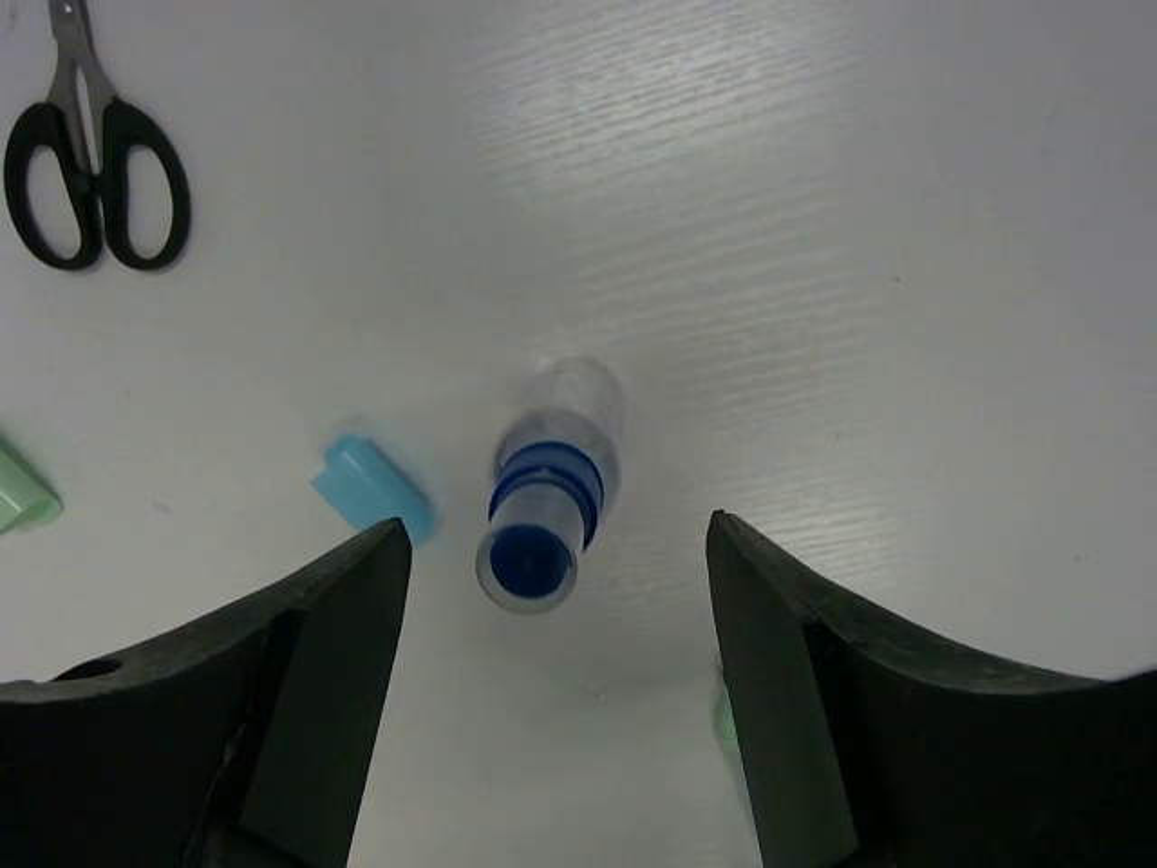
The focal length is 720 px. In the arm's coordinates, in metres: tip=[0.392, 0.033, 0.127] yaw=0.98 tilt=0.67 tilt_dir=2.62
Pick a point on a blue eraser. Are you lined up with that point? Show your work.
Blue eraser: at (358, 483)
Going straight down, the gripper lands at: (556, 531)
Offset right in the image ≈ -0.075 m
Offset up in the image ≈ -0.013 m (as if seen from straight overhead; perspective puts the point's pixel above the landing spot)
Image right, in the arm's axes = (cos(yaw), sin(yaw)) = (cos(0.98), sin(0.98)) = (0.557, 0.830)
Image up, in the arm's axes = (-sin(yaw), cos(yaw)) = (-0.830, 0.557)
Move = offset right × image right + offset up × image up = -0.075 × (0.557, 0.830) + (-0.013) × (-0.830, 0.557) = (-0.031, -0.069) m
New position = tip + move = (0.392, 0.033) + (-0.031, -0.069) = (0.361, -0.036) m
Distance to move = √((-0.031)² + (-0.069)²) = 0.076 m
Lined up (within 0.02 m)? 0.076 ≥ 0.02, so no
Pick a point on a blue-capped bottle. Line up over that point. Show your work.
Blue-capped bottle: at (555, 460)
Going straight down, the gripper lands at: (556, 531)
Offset right in the image ≈ 0.001 m
Offset up in the image ≈ 0.015 m
Image right, in the arm's axes = (cos(yaw), sin(yaw)) = (cos(0.98), sin(0.98)) = (0.557, 0.830)
Image up, in the arm's axes = (-sin(yaw), cos(yaw)) = (-0.830, 0.557)
Move = offset right × image right + offset up × image up = 0.001 × (0.557, 0.830) + 0.015 × (-0.830, 0.557) = (-0.012, 0.009) m
New position = tip + move = (0.392, 0.033) + (-0.012, 0.009) = (0.380, 0.042) m
Distance to move = √((-0.012)² + 0.009²) = 0.015 m
Lined up to begin with (within 0.02 m)? 0.015 < 0.02, so yes
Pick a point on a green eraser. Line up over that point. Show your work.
Green eraser: at (29, 501)
Going straight down, the gripper lands at: (556, 531)
Offset right in the image ≈ -0.194 m
Offset up in the image ≈ -0.019 m (as if seen from straight overhead; perspective puts the point's pixel above the landing spot)
Image right, in the arm's axes = (cos(yaw), sin(yaw)) = (cos(0.98), sin(0.98)) = (0.557, 0.830)
Image up, in the arm's axes = (-sin(yaw), cos(yaw)) = (-0.830, 0.557)
Move = offset right × image right + offset up × image up = -0.194 × (0.557, 0.830) + (-0.019) × (-0.830, 0.557) = (-0.092, -0.172) m
New position = tip + move = (0.392, 0.033) + (-0.092, -0.172) = (0.300, -0.139) m
Distance to move = √((-0.092)² + (-0.172)²) = 0.195 m
Lined up to begin with (within 0.02 m)? 0.195 ≥ 0.02, so no
